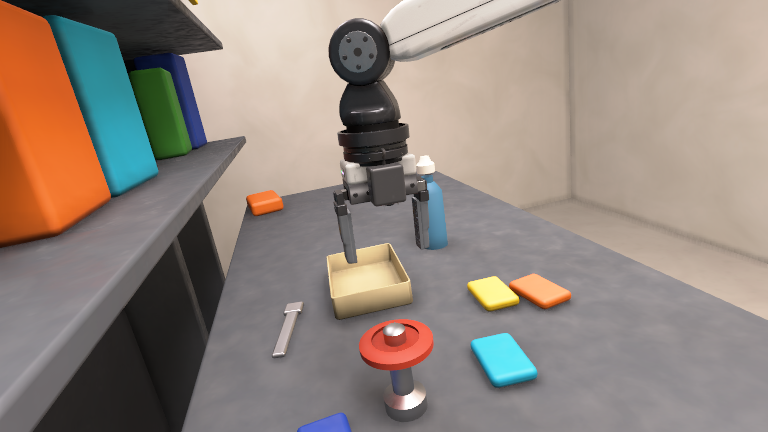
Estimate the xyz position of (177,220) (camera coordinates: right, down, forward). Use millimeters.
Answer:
(-285, 6, 577)

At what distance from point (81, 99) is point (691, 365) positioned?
3.225ft

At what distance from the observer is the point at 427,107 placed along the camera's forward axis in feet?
9.860

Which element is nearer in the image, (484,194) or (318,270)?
(318,270)

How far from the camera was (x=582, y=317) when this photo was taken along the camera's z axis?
62.6 cm

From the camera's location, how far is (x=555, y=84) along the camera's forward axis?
10.486 feet

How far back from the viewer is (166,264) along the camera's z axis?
4.339 feet

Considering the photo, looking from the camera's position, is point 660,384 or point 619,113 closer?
point 660,384

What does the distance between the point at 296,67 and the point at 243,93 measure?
381 millimetres

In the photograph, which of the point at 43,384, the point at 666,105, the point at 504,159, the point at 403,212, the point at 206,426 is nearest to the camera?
the point at 43,384

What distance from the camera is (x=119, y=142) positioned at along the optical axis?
0.796m

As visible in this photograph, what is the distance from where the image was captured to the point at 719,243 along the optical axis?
7.607 feet

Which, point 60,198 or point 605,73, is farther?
point 605,73

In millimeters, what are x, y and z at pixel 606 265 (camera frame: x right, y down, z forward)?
(407, 90, 765)

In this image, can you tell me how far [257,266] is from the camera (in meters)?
1.018

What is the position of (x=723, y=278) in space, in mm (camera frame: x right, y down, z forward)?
(1647, 303, 2029)

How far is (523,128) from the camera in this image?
3228 mm

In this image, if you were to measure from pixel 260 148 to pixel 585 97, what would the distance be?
236.9cm

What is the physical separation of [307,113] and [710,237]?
2.537 meters

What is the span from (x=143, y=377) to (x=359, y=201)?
133.0 centimetres

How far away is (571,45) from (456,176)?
4.210 feet

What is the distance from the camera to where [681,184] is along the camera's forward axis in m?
2.469

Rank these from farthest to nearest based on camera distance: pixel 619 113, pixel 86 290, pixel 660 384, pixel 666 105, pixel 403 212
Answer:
pixel 619 113
pixel 666 105
pixel 403 212
pixel 660 384
pixel 86 290
